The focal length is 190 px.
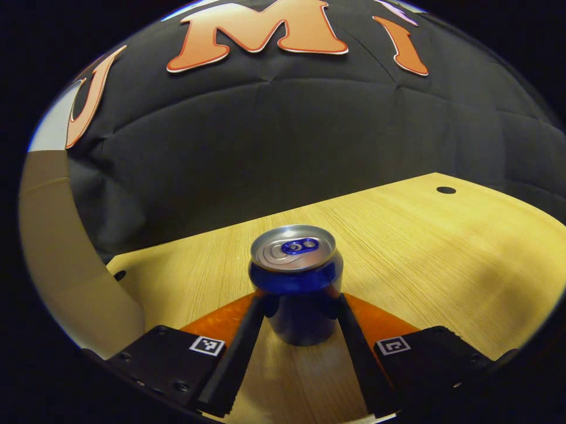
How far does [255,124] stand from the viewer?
33.2cm

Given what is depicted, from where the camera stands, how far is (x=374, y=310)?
0.099m

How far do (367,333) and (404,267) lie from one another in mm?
177

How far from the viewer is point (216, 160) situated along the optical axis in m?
0.356

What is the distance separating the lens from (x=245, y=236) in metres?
0.401

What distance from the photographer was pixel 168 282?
291 millimetres

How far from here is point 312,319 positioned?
4.32 inches

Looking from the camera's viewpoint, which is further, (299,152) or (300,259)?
(299,152)

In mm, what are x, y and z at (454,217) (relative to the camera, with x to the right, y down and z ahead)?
(338, 10, 260)

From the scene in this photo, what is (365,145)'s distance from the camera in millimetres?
397

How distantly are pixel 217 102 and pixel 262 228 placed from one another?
12.50 inches

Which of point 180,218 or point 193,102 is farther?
point 180,218

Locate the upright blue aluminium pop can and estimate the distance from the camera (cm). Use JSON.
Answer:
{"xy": [295, 282], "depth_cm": 9.9}

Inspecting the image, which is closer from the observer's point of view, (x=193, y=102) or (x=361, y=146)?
(x=193, y=102)

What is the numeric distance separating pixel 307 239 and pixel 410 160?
0.512 m

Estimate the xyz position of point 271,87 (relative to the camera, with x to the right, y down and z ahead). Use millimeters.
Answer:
(-29, -275, 292)

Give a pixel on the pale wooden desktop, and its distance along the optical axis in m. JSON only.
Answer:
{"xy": [453, 258], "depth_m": 0.180}

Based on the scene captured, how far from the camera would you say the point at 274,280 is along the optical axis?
103 mm

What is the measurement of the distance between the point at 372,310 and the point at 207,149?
1.264 feet
